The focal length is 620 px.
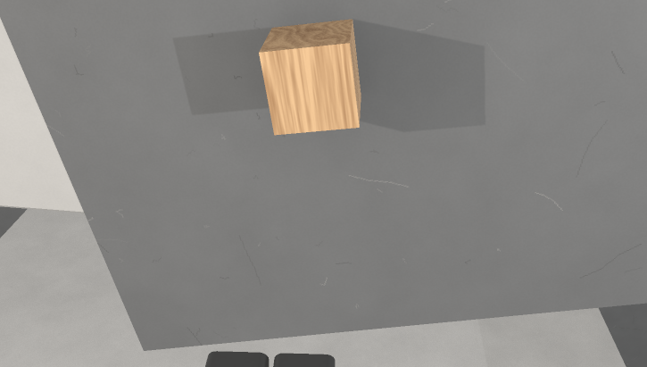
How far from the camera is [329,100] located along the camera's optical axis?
21.2cm

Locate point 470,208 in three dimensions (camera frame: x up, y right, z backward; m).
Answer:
(-0.011, 0.063, -0.264)

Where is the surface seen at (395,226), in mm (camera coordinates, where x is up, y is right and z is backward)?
(-19, 32, -272)

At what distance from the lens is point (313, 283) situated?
0.953 feet

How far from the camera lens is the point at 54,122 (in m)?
0.26

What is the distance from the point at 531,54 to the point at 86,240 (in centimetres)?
62.2

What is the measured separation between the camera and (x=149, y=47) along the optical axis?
239mm

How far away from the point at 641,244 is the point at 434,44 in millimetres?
131

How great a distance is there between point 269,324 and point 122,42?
14.9 centimetres

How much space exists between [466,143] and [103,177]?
0.508 feet

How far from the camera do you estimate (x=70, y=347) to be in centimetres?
58.3

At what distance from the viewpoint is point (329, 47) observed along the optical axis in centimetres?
20.3

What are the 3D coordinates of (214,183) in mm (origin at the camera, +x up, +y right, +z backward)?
(0, -47, -268)

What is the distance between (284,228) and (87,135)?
0.301 ft

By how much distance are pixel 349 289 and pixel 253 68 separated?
0.11 meters

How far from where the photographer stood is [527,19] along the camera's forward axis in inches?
8.80

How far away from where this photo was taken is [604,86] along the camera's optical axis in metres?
0.23

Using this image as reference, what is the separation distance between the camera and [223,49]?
0.780ft
